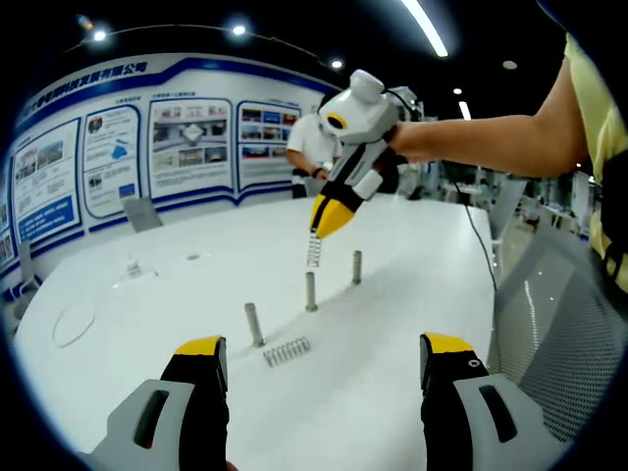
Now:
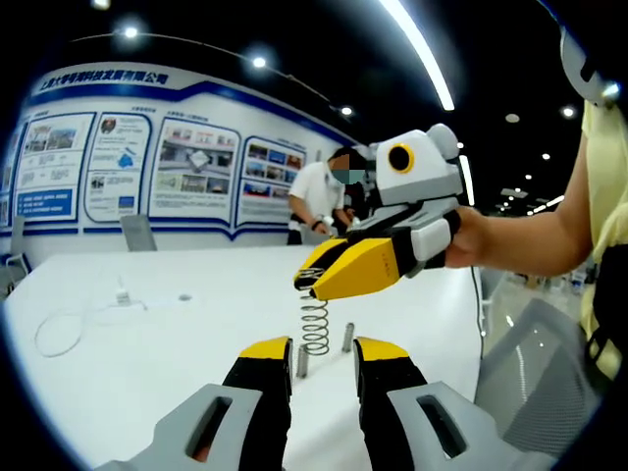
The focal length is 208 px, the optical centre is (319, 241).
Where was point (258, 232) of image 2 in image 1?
[262, 192]
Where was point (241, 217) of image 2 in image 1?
[244, 180]
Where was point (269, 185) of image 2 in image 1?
[267, 146]
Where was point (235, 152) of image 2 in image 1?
[228, 119]
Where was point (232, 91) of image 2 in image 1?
[215, 62]
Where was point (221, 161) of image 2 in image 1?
[215, 130]
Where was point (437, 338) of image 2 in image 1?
[449, 269]
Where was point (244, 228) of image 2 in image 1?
[248, 191]
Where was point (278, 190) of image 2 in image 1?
[277, 149]
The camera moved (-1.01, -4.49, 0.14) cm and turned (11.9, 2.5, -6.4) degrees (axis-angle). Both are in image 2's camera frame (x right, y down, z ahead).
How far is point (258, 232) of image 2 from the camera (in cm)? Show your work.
Same point in image 1: (262, 192)
Lens distortion: small
Corrected for the turn = (262, 192) rotated by (-11.9, -2.5, 6.4) degrees = (257, 229)
Disparity in y = 229 - 232 = -3 px, too small to triangulate
Estimated depth ~ 255.0 cm
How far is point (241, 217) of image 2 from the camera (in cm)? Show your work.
Same point in image 1: (244, 180)
Lens distortion: small
Corrected for the turn = (244, 180) rotated by (-11.9, -2.5, 6.4) degrees = (242, 216)
Disparity in x = 242 - 241 = 1 px, too small to triangulate
Estimated depth ~ 233.7 cm
